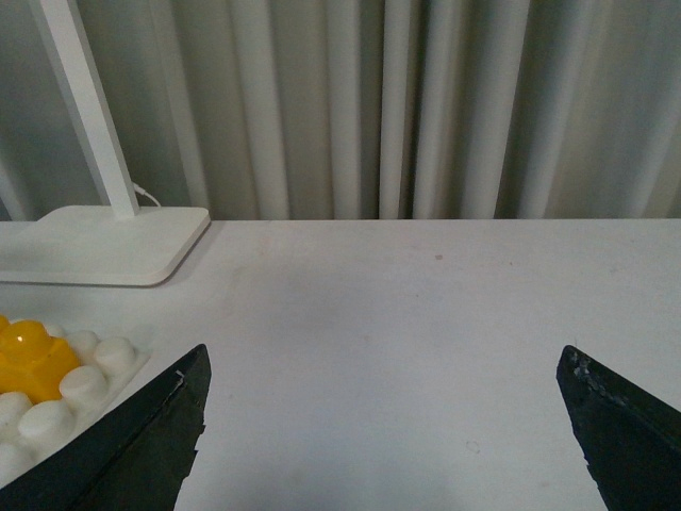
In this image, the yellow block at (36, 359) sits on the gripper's left.
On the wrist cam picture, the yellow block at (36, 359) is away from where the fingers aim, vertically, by 5.0 in down.
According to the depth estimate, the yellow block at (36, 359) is 11.0 in from the camera.
